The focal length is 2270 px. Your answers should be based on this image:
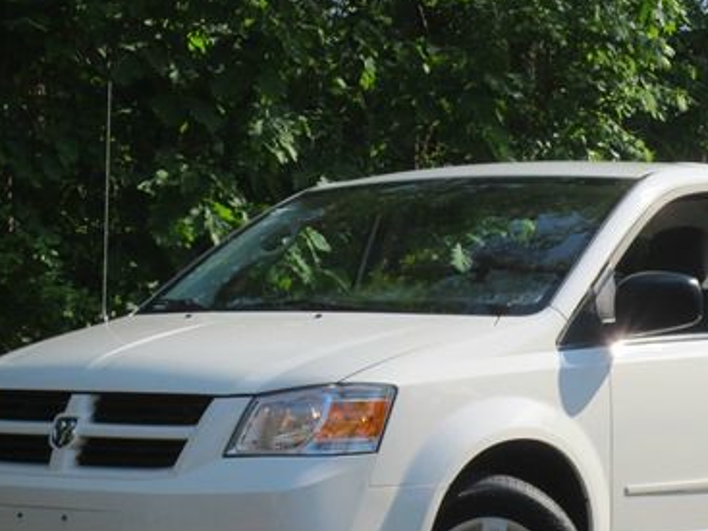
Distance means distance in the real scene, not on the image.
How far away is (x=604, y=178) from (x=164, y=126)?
593 cm

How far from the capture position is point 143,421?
6649 mm

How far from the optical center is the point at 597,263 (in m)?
7.44

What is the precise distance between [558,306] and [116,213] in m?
6.75

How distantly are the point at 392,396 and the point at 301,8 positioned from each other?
727 cm

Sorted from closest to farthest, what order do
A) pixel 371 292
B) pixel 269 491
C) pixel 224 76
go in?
pixel 269 491 → pixel 371 292 → pixel 224 76

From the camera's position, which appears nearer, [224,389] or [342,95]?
[224,389]

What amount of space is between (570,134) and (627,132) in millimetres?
1125

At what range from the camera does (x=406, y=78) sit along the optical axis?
46.4 ft

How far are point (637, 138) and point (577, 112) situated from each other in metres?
0.90

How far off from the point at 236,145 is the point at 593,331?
645cm

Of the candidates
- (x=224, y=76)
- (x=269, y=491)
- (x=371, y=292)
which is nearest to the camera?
(x=269, y=491)

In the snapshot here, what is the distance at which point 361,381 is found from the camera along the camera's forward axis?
6.56 metres

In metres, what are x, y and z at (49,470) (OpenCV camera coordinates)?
(-0.90, 0.61, 6.74)

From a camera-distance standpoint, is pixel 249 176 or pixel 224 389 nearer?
pixel 224 389

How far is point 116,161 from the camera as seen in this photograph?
13621 mm

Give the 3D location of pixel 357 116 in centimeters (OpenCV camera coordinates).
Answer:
(3, -94, 1442)

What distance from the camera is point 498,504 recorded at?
6.84 metres

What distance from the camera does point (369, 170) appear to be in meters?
14.3

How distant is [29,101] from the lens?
13.7 metres

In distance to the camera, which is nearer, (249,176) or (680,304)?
(680,304)

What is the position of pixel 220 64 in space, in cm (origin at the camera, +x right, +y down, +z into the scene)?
(-79, -119, 1349)

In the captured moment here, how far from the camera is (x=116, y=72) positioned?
13.2 m
